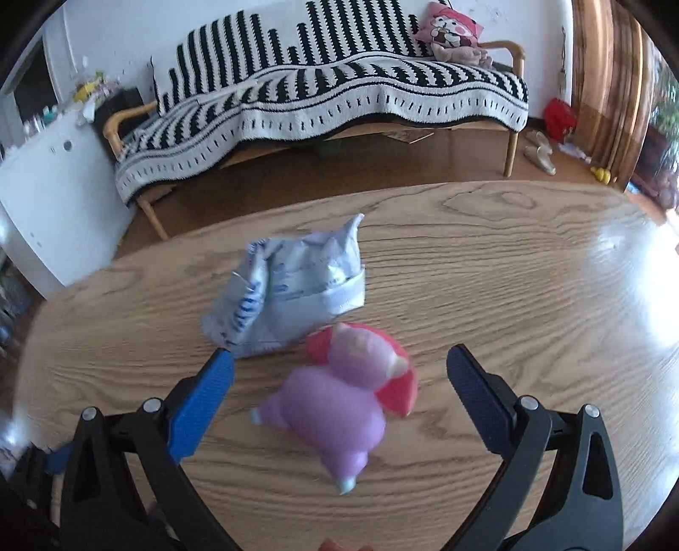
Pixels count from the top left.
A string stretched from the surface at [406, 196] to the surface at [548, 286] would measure 152 mm.
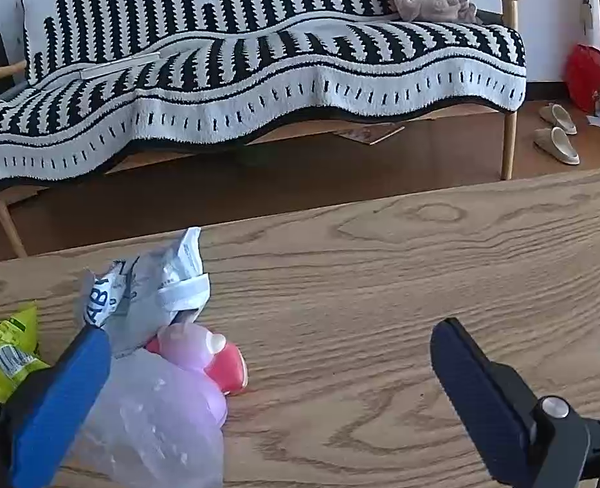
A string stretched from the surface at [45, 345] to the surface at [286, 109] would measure 767 mm.
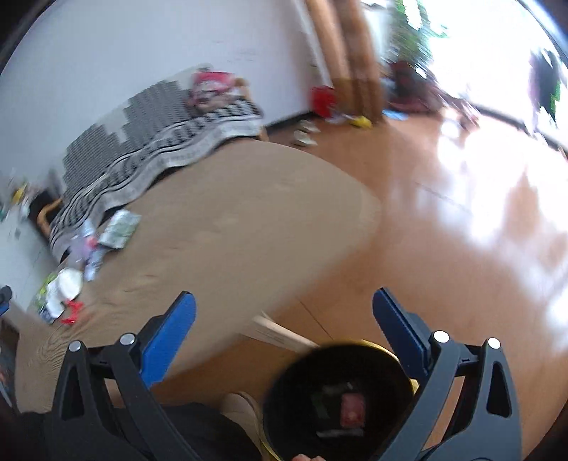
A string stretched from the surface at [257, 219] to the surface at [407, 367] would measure 258 mm.
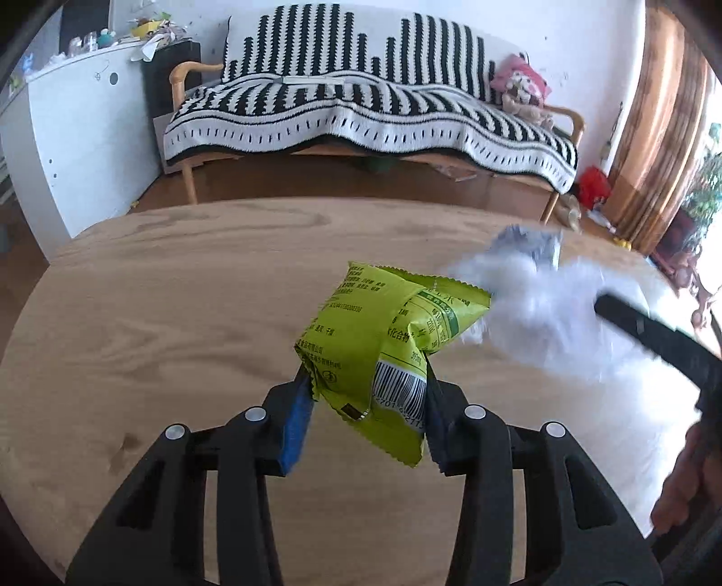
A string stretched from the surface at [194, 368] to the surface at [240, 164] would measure 1476 mm.
